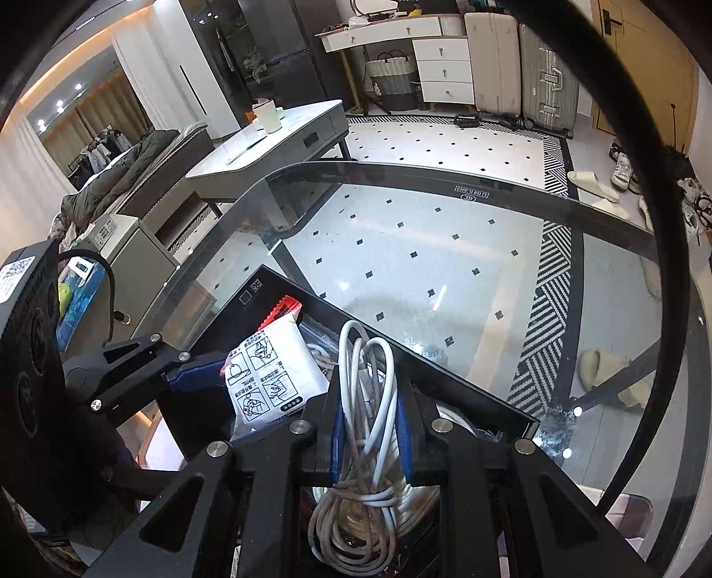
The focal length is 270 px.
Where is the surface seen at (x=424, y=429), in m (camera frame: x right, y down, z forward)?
(0.017, 0.038, 0.078)

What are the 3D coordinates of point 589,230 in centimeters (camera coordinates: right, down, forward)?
(26.3, -9.3, 23.7)

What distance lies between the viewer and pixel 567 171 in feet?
2.916

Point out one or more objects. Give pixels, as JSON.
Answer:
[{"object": "bundled white cable", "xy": [367, 400]}]

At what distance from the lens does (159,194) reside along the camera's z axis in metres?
1.173

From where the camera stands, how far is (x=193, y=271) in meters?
0.339

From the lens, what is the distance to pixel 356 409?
0.100 m

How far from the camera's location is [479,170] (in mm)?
976

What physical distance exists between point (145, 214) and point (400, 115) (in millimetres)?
1741

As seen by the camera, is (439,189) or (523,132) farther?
(523,132)

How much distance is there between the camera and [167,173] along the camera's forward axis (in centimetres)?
116.5

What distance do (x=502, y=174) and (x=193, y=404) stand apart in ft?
3.977

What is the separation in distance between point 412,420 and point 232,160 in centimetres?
104.2

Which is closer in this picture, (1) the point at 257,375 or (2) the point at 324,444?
(2) the point at 324,444

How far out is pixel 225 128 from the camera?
228.7 cm

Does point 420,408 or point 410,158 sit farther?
point 410,158

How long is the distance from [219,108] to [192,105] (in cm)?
54.1

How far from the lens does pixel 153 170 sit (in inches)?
42.32
